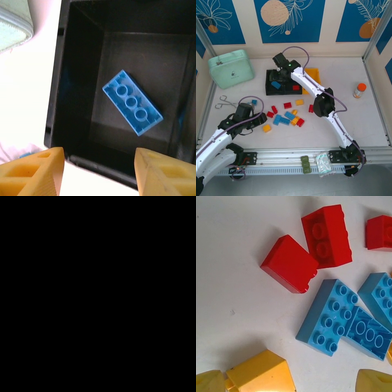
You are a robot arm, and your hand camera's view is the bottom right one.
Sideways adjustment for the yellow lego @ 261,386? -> left by 2 cm
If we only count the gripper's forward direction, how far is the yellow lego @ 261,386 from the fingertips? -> 4 cm
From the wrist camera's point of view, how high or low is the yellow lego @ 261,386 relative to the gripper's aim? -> down by 4 cm
